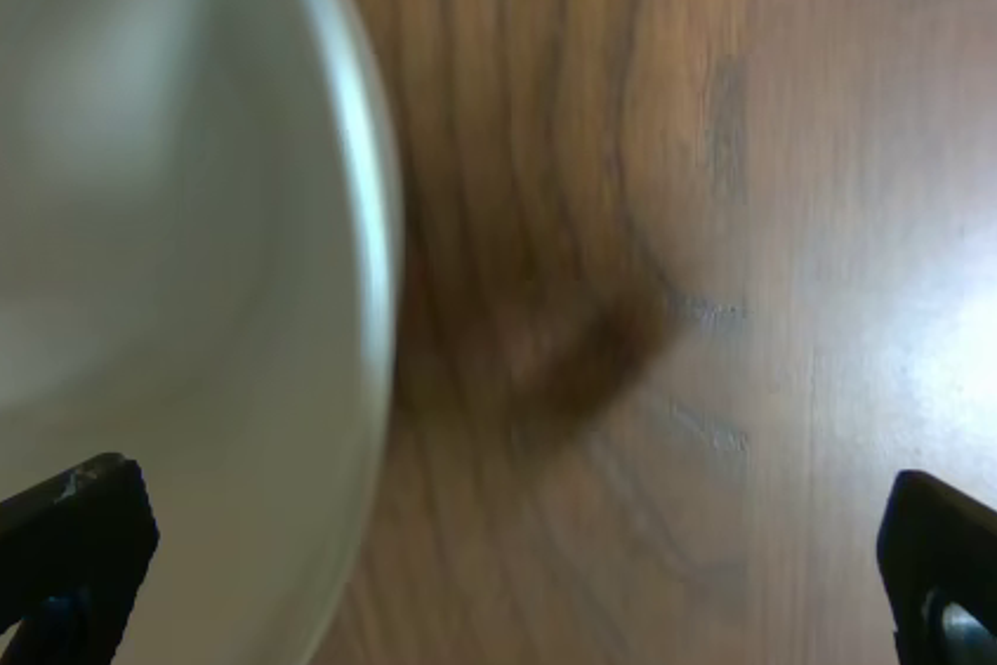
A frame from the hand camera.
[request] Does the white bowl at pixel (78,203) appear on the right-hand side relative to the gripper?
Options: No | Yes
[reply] No
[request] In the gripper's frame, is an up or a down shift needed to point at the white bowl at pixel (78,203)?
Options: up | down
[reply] up
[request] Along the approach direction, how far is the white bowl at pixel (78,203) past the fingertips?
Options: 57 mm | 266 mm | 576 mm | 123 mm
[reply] 57 mm
